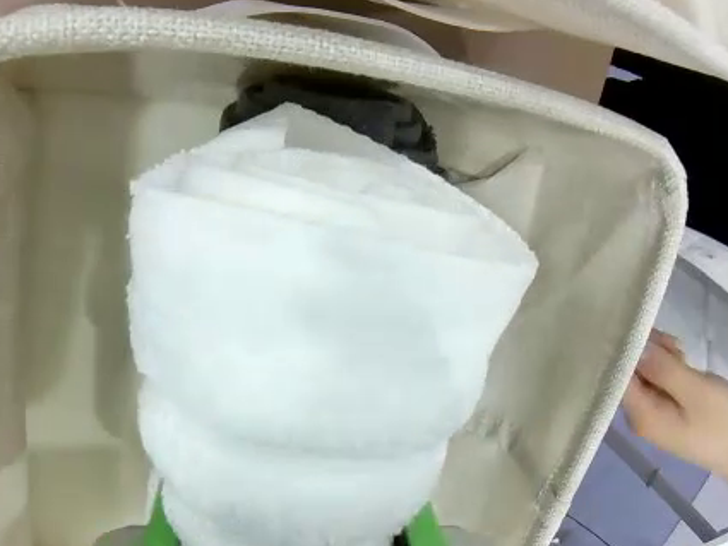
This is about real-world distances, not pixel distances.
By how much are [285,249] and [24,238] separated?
0.16 metres

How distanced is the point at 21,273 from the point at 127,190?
5.2 centimetres

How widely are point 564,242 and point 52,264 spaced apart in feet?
0.67

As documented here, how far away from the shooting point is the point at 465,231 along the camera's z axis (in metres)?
0.10

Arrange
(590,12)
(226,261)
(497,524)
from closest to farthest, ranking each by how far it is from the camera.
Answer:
(226,261) < (590,12) < (497,524)

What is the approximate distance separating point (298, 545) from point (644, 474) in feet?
6.13

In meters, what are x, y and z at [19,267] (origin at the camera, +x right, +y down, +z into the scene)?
(-0.129, -0.004, 0.210)

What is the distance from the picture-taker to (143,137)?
8.49 inches

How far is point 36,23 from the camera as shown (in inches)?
3.66

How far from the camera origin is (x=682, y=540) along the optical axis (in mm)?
2113

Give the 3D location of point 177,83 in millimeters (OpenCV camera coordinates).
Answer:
(-61, -65, 197)

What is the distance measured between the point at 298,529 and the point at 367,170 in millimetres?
66

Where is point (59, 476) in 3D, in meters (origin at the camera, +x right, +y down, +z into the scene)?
(-0.143, 0.095, 0.257)

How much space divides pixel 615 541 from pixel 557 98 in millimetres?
2434

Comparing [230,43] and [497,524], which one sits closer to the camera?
[230,43]

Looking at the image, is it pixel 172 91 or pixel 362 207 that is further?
pixel 172 91

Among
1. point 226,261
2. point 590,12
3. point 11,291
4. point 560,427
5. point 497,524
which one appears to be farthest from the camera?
point 497,524

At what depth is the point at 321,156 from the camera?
108 mm

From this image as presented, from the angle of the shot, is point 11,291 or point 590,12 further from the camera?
point 11,291

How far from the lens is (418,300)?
9.8 centimetres

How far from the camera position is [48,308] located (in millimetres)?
225

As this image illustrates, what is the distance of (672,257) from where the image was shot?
0.19 m

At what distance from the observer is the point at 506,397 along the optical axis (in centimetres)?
27.4
